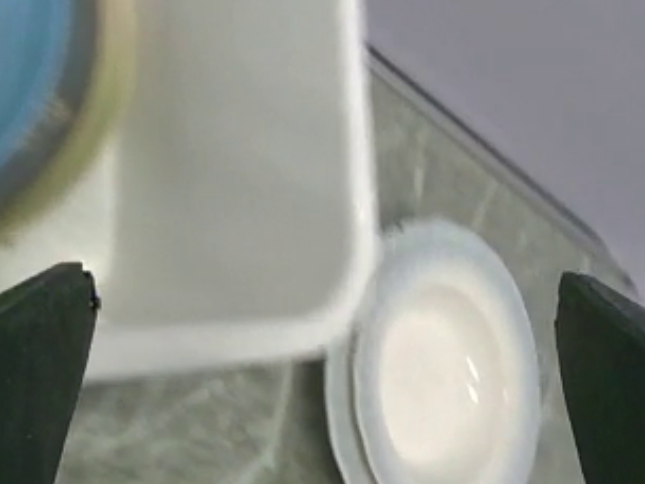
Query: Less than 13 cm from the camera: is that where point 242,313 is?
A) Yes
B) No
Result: B
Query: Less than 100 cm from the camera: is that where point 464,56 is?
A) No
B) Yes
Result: B
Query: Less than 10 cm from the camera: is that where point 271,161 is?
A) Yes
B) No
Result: B
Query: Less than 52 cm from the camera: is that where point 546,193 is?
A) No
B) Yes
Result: A
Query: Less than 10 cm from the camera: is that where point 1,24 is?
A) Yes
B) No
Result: B
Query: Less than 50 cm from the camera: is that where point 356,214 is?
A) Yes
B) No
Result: A
